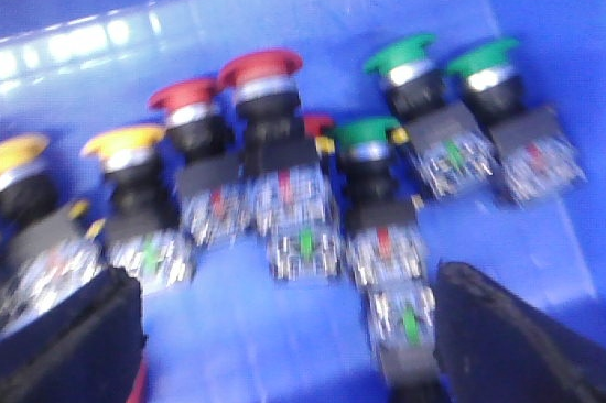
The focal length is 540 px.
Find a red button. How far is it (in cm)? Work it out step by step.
Position in the image: (270, 63)
Opposite edges: (220, 75), (301, 57)
Size in pixels = sqrt((301 - 220)^2 + (75 - 57)^2) = 83 px
Real size ≈ 3.6 cm
Distance from the camera = focal length * real size / size in pixels = 540 * 3.6 / 83 = 23.4 cm
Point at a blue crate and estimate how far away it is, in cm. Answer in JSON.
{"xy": [56, 33], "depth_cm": 27.6}
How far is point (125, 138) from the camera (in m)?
0.24
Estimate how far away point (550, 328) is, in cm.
8.6
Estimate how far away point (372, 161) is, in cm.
25.2
